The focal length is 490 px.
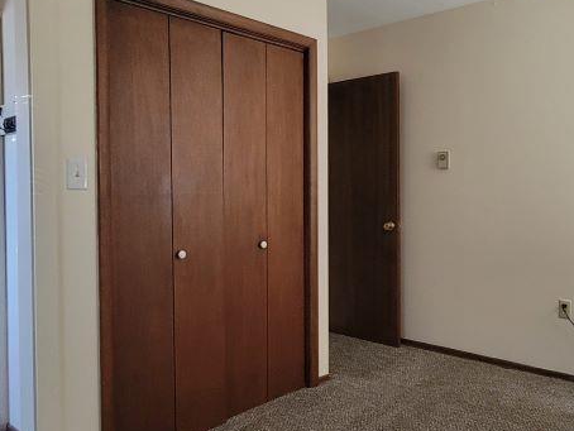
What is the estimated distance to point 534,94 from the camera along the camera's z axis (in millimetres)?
2936

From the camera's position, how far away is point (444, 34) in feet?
10.9

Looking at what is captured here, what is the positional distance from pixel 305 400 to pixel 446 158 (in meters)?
1.84

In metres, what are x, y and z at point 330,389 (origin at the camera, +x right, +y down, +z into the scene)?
(0.25, 1.00, 2.86)

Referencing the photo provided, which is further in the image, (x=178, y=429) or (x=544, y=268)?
(x=544, y=268)

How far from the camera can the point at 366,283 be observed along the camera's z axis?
375cm

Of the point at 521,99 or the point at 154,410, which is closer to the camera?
the point at 154,410

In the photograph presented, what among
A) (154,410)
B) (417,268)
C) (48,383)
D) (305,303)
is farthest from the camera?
(417,268)

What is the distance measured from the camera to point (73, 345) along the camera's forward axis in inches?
76.7

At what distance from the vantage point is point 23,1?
70.9 inches

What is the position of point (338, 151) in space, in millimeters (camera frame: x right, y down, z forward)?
(406, -507, 3859)

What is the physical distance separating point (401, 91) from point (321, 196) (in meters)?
1.20

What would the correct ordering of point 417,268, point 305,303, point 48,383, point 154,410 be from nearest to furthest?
1. point 48,383
2. point 154,410
3. point 305,303
4. point 417,268

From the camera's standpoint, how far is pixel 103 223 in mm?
1986

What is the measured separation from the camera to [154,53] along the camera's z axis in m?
2.18

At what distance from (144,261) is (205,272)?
33cm

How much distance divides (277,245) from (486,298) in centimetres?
150

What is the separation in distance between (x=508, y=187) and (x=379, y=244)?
3.31ft

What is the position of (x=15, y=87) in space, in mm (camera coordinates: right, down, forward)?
(-995, -472, 1893)

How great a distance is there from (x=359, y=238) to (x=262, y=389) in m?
1.49

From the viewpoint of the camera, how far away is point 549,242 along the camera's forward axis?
9.61ft

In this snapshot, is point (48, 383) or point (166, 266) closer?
point (48, 383)

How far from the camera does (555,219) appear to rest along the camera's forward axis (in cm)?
289
